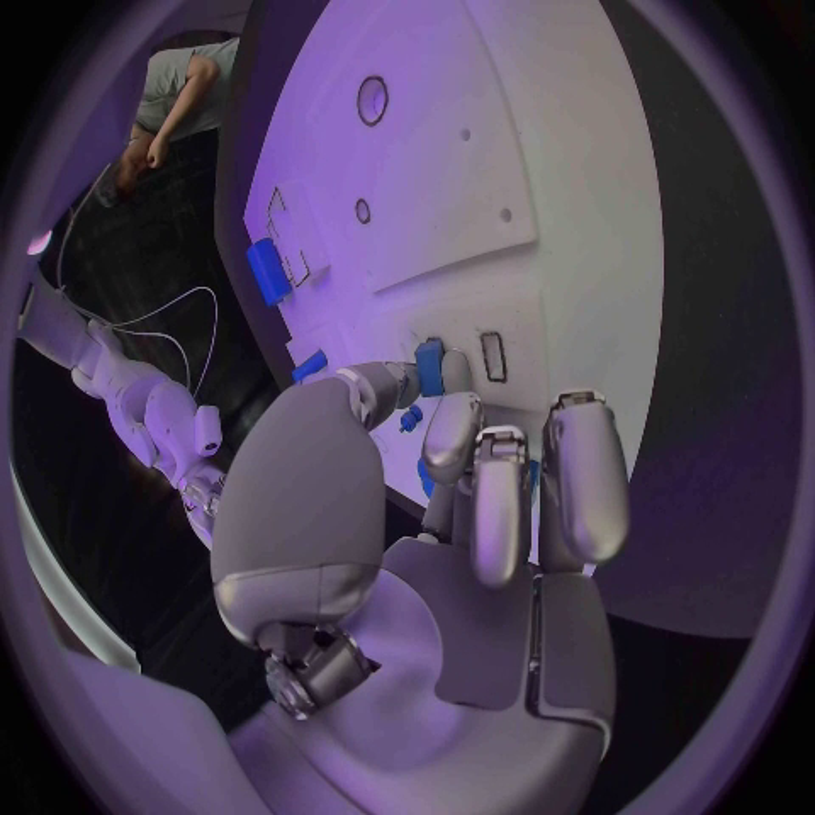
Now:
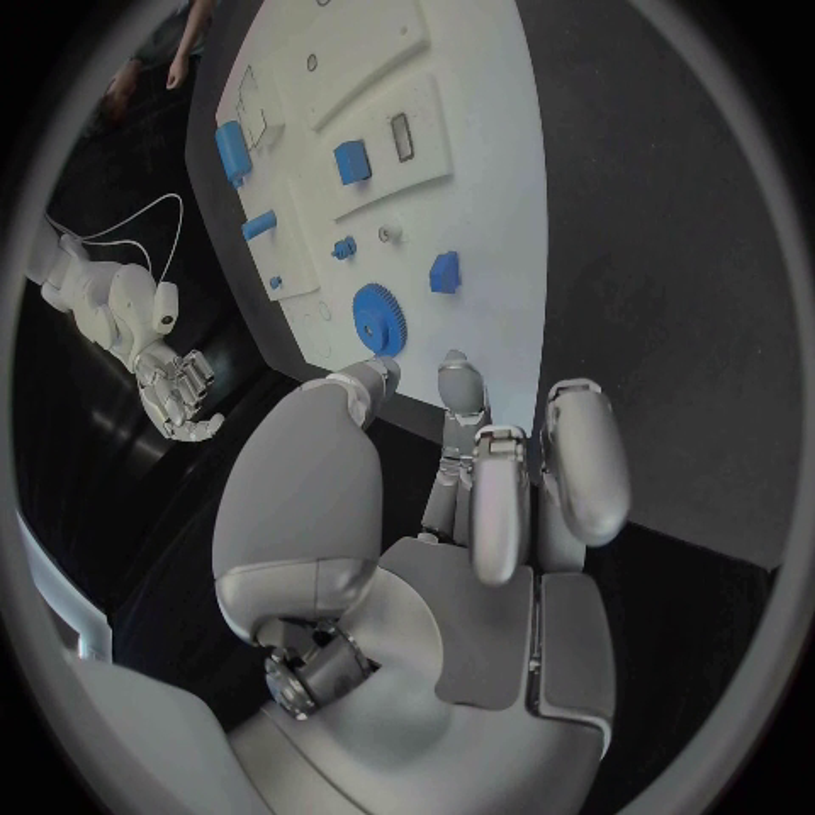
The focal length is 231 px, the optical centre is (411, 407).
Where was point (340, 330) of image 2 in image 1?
[399, 465]
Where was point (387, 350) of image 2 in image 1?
hidden
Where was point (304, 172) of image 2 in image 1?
[360, 328]
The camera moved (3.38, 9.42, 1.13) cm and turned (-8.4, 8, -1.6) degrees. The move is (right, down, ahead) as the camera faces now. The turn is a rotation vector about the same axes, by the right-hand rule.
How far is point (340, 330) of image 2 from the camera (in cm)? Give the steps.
Match in image 1: (399, 465)
Lens distortion: too large to triangulate
Estimated depth ≈ 28.0 cm
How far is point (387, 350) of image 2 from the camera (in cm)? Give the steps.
Match in image 1: hidden, so can't triangulate
Estimated depth ≈ 21.8 cm
